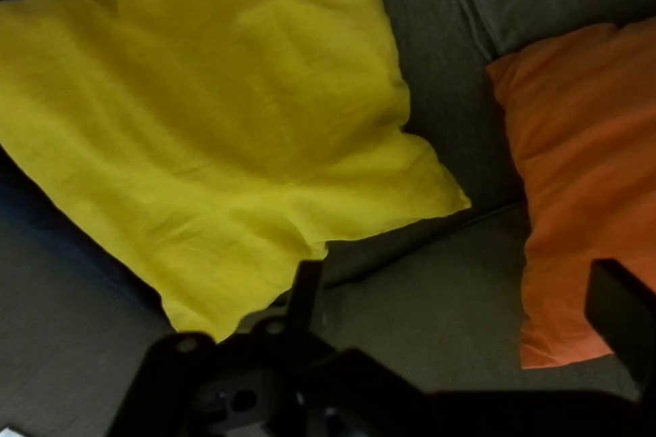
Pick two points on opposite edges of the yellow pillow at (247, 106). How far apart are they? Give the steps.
True size ≈ 38.1 cm
Opposite edges: (46, 194), (395, 43)
Size in the image = sqrt((395 - 46)^2 + (194 - 43)^2) = 380 px
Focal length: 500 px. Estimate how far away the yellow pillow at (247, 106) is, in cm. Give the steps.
Distance from the camera = focal length * true size / size in the image = 500 * 38.1 / 380 = 50.1 cm
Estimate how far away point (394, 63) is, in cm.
49.9
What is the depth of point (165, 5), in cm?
46.6
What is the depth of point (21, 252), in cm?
59.2
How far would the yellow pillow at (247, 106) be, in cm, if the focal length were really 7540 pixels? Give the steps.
Distance from the camera = focal length * true size / size in the image = 7540 * 38.1 / 380 = 756.0 cm
